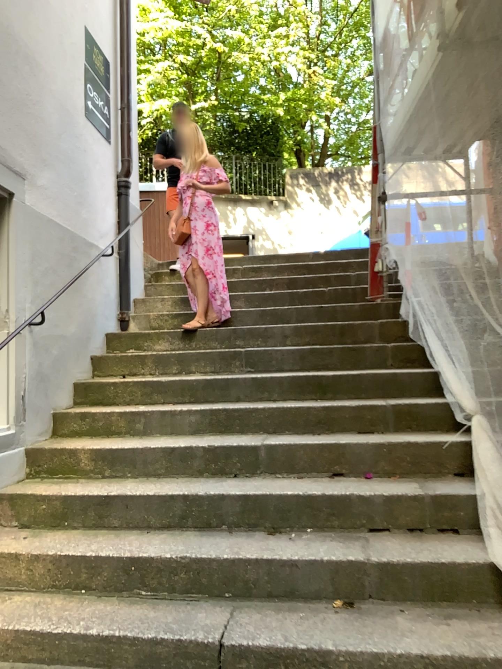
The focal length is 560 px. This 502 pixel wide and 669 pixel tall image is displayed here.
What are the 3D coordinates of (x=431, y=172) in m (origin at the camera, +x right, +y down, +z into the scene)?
(1.03, -0.92, 3.23)

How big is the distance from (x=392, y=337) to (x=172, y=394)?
159 centimetres

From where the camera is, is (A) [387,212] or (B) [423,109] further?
(A) [387,212]

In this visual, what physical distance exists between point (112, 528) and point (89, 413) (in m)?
1.05

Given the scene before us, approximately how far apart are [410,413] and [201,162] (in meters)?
2.56

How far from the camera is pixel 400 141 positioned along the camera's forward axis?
3922 mm

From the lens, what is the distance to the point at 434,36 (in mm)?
3039

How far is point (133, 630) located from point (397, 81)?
12.5 ft

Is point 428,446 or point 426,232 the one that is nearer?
point 428,446

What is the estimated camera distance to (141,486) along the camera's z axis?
9.33 ft

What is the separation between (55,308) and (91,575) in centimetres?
175

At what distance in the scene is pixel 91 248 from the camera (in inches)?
168

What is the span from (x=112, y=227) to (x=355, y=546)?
3.47 metres

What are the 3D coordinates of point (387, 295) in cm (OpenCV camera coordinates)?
(114, -31, 473)

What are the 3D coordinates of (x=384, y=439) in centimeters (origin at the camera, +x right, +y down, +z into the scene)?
(71, 57, 301)

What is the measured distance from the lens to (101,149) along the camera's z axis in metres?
4.61

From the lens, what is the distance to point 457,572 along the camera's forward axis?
7.13 feet

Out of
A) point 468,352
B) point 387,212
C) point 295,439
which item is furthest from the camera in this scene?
point 387,212

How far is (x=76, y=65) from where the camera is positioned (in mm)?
4012

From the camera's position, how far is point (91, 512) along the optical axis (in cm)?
272

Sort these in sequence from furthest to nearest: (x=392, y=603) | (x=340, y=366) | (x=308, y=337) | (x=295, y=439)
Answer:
(x=308, y=337) → (x=340, y=366) → (x=295, y=439) → (x=392, y=603)

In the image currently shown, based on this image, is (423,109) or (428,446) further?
(423,109)

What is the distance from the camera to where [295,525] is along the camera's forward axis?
2553mm
